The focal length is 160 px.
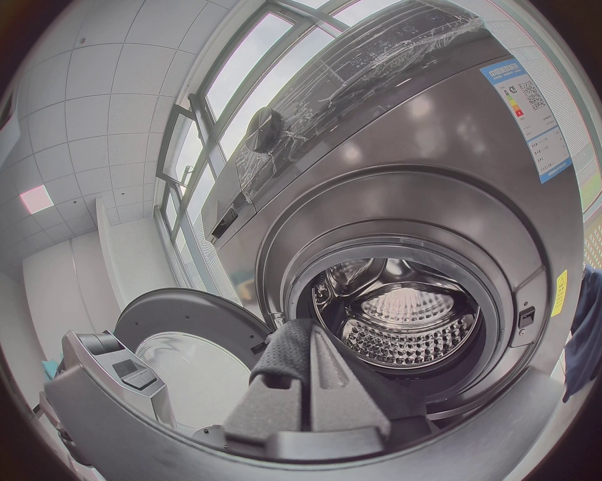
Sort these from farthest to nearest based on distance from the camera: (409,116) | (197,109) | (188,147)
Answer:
1. (188,147)
2. (197,109)
3. (409,116)

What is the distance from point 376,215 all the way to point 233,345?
322 millimetres

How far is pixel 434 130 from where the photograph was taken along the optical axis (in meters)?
0.094

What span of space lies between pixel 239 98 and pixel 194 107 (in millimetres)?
818

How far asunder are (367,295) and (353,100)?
530mm

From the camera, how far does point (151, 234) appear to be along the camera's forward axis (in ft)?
9.570

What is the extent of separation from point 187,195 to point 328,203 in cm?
271.0

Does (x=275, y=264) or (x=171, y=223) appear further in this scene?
(x=171, y=223)

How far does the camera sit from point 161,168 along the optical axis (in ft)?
6.593

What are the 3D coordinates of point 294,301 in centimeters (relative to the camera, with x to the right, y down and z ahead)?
(-1.1, 9.9, 25.3)

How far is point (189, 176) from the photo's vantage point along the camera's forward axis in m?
1.951

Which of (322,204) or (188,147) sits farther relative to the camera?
(188,147)

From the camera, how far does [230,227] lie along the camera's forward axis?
0.966 ft

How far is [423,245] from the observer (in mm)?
131

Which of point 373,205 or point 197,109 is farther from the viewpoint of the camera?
point 197,109

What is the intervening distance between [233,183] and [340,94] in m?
0.200

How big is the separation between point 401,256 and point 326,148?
0.432ft

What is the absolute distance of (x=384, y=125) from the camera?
4.53 inches

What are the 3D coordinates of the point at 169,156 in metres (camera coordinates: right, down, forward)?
(-2.059, -1.307, 1.930)

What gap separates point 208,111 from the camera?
1416mm

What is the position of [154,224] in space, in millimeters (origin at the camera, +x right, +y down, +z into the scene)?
(-3499, -362, 3028)

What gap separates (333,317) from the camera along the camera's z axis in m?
0.467

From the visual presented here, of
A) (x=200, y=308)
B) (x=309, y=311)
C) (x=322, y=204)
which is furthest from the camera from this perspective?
(x=309, y=311)
